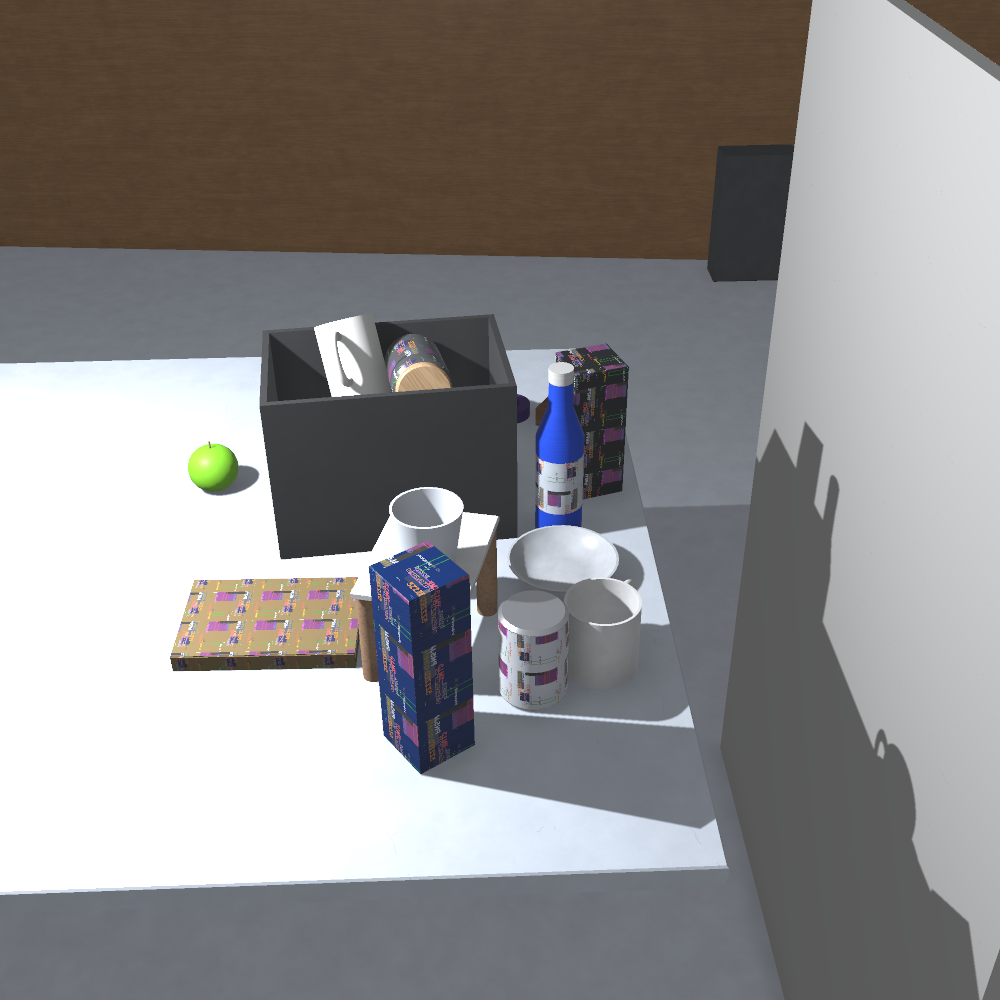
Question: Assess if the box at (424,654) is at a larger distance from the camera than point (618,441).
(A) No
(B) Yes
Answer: A

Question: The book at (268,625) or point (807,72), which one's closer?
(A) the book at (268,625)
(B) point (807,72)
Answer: A

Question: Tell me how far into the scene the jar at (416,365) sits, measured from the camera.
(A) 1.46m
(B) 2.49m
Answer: A

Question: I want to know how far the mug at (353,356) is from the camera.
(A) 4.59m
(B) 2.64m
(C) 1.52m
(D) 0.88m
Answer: C

